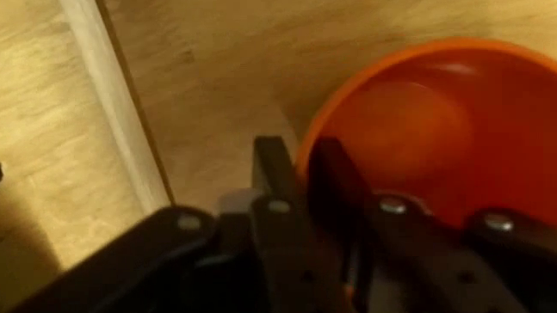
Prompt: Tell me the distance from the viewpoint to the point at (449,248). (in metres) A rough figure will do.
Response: Roughly 0.11 metres.

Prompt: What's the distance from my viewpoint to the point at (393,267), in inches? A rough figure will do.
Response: Roughly 5 inches.

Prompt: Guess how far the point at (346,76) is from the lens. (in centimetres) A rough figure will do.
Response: Roughly 23 centimetres.

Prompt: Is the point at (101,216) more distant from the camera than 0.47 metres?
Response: No.

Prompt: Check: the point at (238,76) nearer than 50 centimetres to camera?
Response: Yes.

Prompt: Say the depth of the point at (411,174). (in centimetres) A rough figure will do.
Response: Roughly 23 centimetres.

